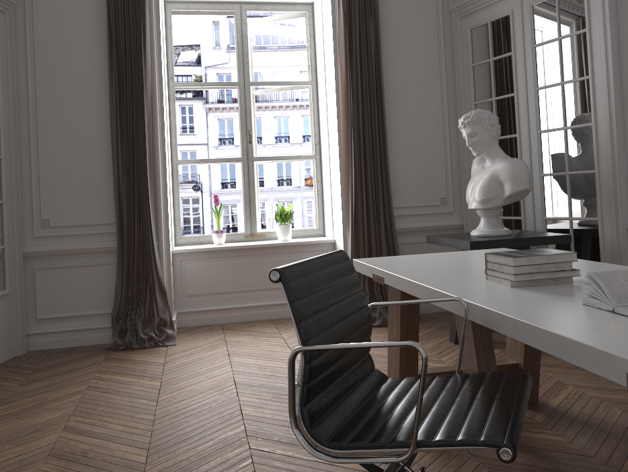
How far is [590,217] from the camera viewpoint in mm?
4210

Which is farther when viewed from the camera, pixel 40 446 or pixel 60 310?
pixel 60 310

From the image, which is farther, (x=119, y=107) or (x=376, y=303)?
(x=119, y=107)

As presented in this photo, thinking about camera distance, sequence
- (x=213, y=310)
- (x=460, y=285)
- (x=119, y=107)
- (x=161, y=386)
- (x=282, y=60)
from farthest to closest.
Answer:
(x=282, y=60) → (x=213, y=310) → (x=119, y=107) → (x=161, y=386) → (x=460, y=285)

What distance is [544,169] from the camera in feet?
14.9

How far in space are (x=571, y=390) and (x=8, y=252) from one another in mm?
3942

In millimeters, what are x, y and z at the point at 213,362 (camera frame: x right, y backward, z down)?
(-686, -4158, 858)

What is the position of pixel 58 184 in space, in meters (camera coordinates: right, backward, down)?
(-2.06, -4.76, -0.41)

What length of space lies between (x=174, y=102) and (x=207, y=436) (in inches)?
139

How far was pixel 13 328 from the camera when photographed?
4579 millimetres

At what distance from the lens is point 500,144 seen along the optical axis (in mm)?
4913

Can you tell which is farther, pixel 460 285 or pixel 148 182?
pixel 148 182

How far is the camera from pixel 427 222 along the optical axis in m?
5.38

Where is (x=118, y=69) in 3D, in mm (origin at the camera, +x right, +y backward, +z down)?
(-1589, -4732, -1353)

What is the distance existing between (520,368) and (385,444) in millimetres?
1823

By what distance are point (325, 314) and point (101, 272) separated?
3669 millimetres

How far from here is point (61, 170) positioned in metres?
4.76

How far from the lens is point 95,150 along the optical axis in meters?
4.80

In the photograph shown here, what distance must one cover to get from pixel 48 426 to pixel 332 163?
3232 millimetres

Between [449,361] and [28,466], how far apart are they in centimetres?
243

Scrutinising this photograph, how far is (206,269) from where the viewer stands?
5.38 meters

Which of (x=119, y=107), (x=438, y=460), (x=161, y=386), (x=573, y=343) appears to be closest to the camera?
(x=573, y=343)

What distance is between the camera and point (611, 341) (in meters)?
1.33
